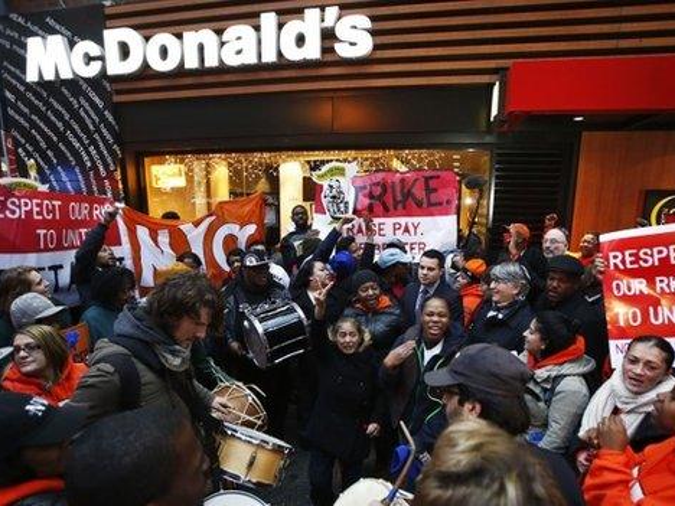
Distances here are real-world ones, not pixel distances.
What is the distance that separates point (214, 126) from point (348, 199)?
4188mm

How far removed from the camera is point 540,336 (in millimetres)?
2529

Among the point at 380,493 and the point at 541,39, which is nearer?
the point at 380,493

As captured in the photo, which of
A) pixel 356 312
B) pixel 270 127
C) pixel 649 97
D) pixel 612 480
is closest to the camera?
pixel 612 480

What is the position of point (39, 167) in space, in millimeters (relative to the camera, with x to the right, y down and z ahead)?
(-6436, -1843, 9242)

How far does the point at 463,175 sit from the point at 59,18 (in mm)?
8582

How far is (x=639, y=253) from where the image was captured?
289 centimetres

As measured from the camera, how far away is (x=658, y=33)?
631 cm

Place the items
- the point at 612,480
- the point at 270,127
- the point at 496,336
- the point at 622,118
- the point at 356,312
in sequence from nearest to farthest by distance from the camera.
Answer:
the point at 612,480, the point at 496,336, the point at 356,312, the point at 622,118, the point at 270,127

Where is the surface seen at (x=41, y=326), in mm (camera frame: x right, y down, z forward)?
(-1777, 443, 2564)

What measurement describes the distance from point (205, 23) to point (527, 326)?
7.91 meters

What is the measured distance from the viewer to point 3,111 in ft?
33.0

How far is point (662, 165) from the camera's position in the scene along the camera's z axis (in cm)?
651

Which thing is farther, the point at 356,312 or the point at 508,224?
the point at 508,224

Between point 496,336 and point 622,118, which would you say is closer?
point 496,336

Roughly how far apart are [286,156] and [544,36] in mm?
5353

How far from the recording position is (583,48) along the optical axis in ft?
21.3

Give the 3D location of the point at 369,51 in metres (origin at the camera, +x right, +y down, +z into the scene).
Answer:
(0.59, -3.57, 7.29)

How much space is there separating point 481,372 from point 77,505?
145 centimetres

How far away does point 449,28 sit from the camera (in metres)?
7.05

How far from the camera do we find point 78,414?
1.59m

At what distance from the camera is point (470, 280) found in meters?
4.89

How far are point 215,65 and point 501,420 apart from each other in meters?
8.06
